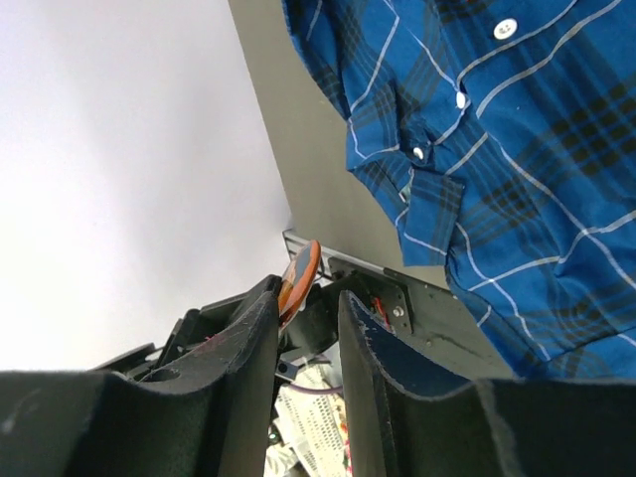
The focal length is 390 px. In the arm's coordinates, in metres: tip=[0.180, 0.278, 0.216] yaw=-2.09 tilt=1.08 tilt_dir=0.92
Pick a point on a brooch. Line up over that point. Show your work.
Brooch: at (299, 276)
Where the gripper would land: (588, 178)
Offset right in the image ~ -0.012 m
Offset up in the image ~ -0.002 m
Image right, in the arm's axes = (cos(yaw), sin(yaw)) = (cos(-2.09), sin(-2.09)) = (-0.496, -0.868)
Image up, in the arm's axes = (-sin(yaw), cos(yaw)) = (0.868, -0.496)
Move = offset right * image right + offset up * image up = -0.012 * (-0.496, -0.868) + (-0.002) * (0.868, -0.496) = (0.004, 0.011) m
Goal = tip + move = (0.180, 0.278) + (0.004, 0.011) = (0.184, 0.289) m
Distance to move = sqrt(0.004**2 + 0.011**2) = 0.012 m
Already lined up (within 0.02 m)? 0.012 < 0.02, so yes
